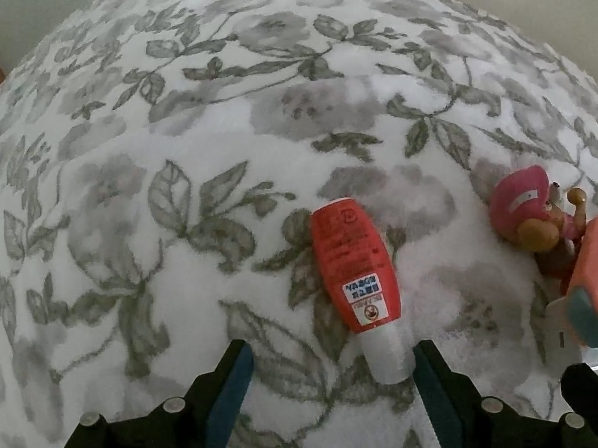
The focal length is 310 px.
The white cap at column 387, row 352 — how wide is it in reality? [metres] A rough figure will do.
About 0.02 metres.
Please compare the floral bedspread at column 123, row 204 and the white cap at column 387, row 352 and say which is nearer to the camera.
The white cap.
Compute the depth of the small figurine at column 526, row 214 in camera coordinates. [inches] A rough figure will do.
About 5 inches.
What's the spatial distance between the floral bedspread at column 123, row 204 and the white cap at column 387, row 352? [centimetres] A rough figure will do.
About 15 centimetres.
